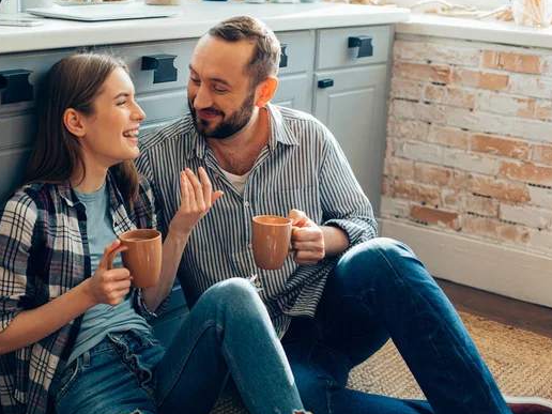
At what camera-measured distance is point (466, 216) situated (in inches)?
107

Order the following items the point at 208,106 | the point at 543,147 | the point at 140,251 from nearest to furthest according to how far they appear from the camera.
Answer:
the point at 140,251 < the point at 208,106 < the point at 543,147

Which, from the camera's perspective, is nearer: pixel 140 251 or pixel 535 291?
pixel 140 251

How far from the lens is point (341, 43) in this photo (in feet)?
8.10

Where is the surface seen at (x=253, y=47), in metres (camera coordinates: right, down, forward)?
(-0.05, -0.33, 1.72)

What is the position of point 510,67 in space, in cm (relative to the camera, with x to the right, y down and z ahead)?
(71, -42, 252)

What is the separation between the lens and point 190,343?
148 centimetres

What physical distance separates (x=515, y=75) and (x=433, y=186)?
461 millimetres

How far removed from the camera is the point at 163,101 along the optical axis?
1903mm

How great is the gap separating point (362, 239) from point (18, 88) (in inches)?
31.0

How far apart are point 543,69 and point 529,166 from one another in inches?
11.7

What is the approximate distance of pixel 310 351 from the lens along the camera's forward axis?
1725 millimetres

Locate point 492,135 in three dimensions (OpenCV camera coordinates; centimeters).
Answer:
(68, -22, 260)

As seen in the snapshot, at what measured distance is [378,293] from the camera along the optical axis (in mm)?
1609

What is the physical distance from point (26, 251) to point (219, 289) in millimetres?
345

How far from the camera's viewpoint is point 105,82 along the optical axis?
1.53 m

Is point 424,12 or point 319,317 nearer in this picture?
point 319,317

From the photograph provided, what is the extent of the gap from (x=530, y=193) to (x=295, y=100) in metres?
0.80

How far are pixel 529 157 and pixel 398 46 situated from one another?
563 millimetres

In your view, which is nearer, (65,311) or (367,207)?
(65,311)

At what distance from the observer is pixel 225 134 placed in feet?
5.63

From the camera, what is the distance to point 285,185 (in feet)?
6.00

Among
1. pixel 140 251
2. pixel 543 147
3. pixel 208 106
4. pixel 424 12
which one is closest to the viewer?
pixel 140 251
